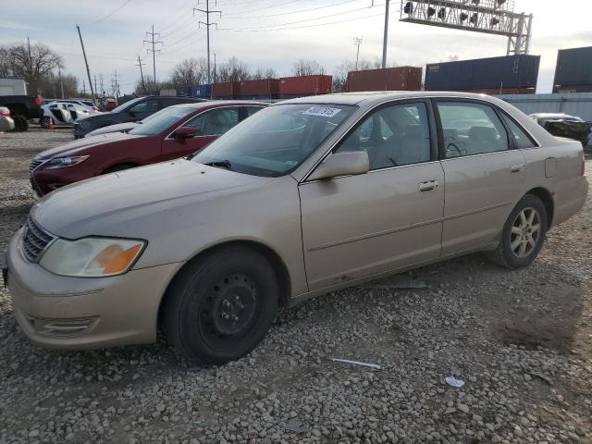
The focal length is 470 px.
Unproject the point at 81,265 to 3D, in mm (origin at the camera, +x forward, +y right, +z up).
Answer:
(2406, -1102, -221)

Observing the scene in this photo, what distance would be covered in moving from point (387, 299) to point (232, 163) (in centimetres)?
166

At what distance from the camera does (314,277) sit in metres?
3.07

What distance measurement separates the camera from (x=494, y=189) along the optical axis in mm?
3895

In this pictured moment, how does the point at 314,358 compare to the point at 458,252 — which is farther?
the point at 458,252

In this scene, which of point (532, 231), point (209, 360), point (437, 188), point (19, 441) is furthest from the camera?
point (532, 231)

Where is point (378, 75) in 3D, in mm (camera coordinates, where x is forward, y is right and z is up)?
(30188, 5343, 9462)

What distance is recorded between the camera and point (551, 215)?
4508 mm

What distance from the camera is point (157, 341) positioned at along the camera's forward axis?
3.10 metres

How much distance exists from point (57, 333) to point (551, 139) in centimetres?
442

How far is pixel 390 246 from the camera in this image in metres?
3.37

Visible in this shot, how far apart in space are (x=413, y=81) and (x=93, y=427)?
28935 millimetres

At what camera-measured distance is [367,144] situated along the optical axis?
3.36 meters

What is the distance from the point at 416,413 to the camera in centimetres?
246

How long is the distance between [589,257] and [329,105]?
10.7 feet

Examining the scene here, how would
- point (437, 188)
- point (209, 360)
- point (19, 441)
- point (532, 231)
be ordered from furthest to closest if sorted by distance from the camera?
1. point (532, 231)
2. point (437, 188)
3. point (209, 360)
4. point (19, 441)

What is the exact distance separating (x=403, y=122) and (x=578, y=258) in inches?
104

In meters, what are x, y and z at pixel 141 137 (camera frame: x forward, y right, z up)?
(6.15, -2.02, 1.11)

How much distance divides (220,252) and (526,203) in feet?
9.83

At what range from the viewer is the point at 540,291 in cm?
400

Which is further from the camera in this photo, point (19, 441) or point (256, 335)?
point (256, 335)

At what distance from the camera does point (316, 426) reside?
2.35m
